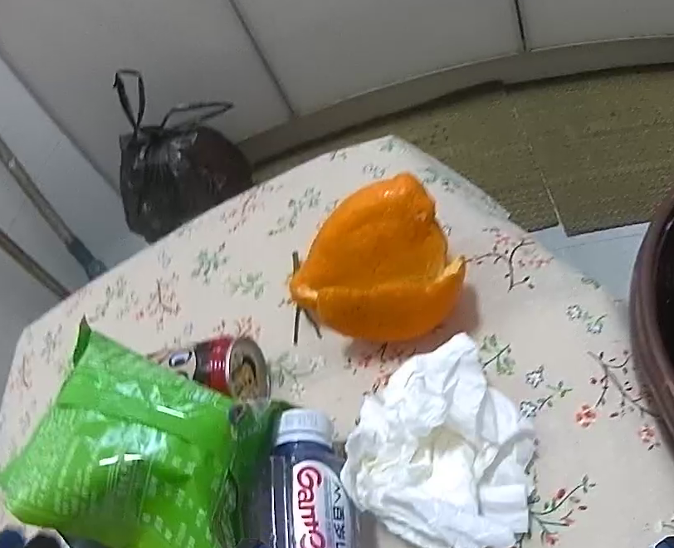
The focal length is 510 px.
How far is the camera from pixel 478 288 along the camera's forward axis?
29.5 centimetres

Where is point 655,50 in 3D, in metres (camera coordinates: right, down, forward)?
(0.514, -0.439, 0.724)

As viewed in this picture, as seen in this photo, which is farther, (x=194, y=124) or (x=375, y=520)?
(x=194, y=124)

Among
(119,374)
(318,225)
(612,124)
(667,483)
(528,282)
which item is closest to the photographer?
(667,483)

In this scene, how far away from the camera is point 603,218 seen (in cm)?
59.9

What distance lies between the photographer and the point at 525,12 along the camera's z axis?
715 mm

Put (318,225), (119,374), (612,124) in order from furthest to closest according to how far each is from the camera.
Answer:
(612,124) → (318,225) → (119,374)

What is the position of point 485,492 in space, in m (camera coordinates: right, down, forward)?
(0.063, 0.094, 0.200)

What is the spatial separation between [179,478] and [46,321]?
39.4 cm

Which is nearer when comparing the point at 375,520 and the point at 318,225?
the point at 375,520

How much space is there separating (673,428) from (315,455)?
16.3cm

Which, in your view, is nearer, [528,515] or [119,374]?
[528,515]

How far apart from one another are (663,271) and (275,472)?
0.23 metres

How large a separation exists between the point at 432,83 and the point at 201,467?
2.582 feet

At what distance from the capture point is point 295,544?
0.19m

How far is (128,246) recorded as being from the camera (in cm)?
95.4

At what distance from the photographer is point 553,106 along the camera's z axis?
77.9cm

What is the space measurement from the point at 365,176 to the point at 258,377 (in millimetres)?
186

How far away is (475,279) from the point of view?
299 mm

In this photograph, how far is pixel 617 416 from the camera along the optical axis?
0.21 m

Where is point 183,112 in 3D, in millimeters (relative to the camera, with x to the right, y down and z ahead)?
(-245, -257, 748)

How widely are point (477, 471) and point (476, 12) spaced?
74.3 cm

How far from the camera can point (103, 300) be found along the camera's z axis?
46.0 centimetres
